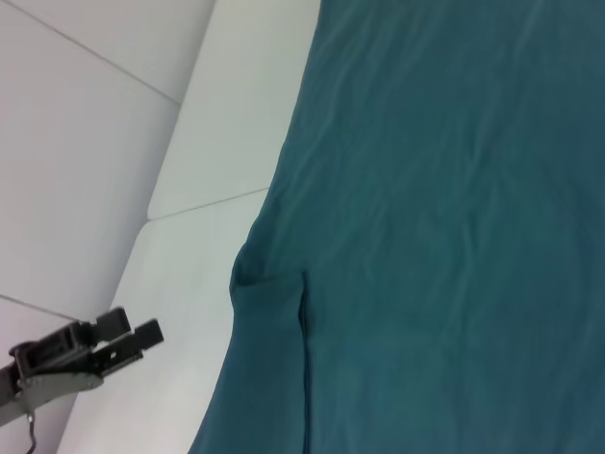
[INFO] more remote of the point at (550, 420) and the point at (384, 136): the point at (384, 136)
[INFO] depth at the point at (558, 198): 14 inches
[INFO] the point at (272, 415) depth estimate: 19 inches
[INFO] the point at (408, 308) depth value: 16 inches
[INFO] the point at (408, 308) → the point at (437, 122) length: 6 inches
[INFO] larger camera distance the point at (578, 83) or the point at (437, 122): the point at (437, 122)
